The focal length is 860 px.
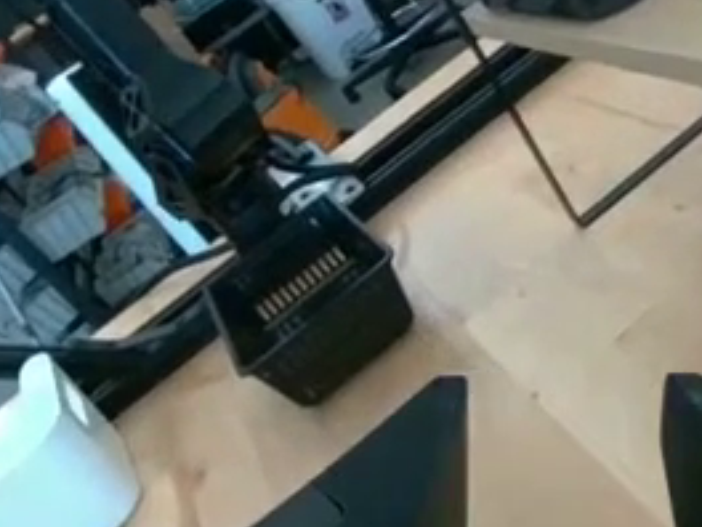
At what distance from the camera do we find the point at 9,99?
8.103ft

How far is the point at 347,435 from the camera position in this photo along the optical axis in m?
0.477

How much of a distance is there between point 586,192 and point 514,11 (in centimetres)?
17.4

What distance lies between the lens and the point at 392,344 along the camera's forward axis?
51.1cm

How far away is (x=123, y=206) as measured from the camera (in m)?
2.765

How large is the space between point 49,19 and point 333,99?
3053 millimetres

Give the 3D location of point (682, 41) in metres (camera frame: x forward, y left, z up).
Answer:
(0.274, -0.110, 0.074)

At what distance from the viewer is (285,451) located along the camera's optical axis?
50.2 centimetres

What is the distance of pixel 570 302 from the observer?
1.463 ft

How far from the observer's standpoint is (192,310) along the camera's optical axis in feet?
2.214

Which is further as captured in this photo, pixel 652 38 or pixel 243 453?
pixel 243 453

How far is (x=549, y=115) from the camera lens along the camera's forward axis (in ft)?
2.048

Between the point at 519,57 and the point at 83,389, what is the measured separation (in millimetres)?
427

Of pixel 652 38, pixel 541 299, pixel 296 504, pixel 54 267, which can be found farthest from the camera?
pixel 54 267

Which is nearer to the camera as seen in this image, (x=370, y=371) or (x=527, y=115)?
(x=370, y=371)

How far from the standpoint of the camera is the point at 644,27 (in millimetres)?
297

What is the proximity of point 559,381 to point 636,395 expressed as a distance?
0.150 feet

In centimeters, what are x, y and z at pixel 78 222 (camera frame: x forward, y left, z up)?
(262.2, 77.0, 11.9)

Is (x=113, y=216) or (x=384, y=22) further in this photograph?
(x=384, y=22)

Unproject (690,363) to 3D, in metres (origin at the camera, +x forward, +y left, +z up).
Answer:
(0.363, -0.149, -0.044)

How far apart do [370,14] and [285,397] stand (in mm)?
3171

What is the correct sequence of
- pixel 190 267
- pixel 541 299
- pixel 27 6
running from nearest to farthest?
pixel 541 299 → pixel 27 6 → pixel 190 267

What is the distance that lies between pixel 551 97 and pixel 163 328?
1.123ft
